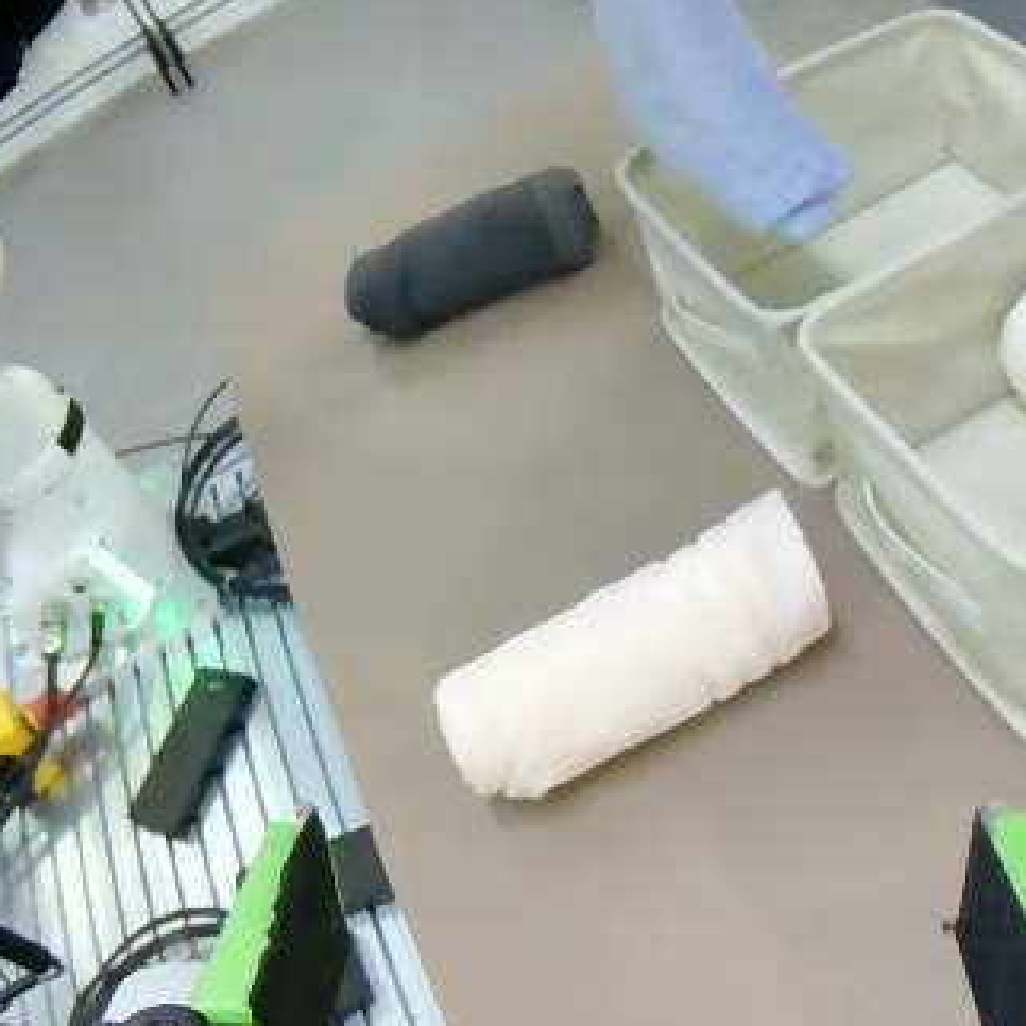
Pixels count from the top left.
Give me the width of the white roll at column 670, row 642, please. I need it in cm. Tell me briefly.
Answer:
8.2cm wide.
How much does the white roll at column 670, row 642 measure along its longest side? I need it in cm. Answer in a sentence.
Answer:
That's around 21.0cm.
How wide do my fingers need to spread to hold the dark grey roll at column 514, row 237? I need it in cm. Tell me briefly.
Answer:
roughly 7.8cm
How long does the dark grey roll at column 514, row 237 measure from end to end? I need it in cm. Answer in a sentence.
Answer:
It's about 20.8cm long.
